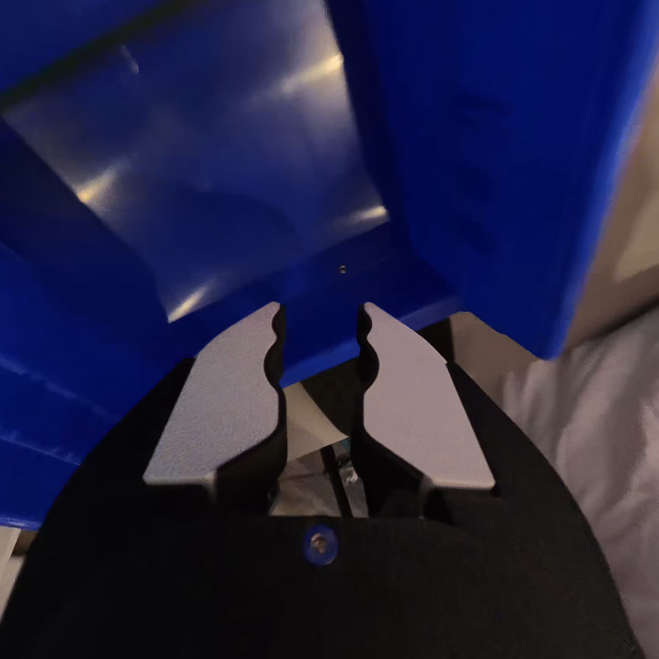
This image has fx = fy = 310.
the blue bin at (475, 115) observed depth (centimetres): 9.4
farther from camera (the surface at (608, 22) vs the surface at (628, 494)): surface at (628, 494)
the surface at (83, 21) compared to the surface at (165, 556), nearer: surface at (165, 556)
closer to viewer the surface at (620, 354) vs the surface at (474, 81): surface at (474, 81)
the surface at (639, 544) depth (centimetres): 23.0
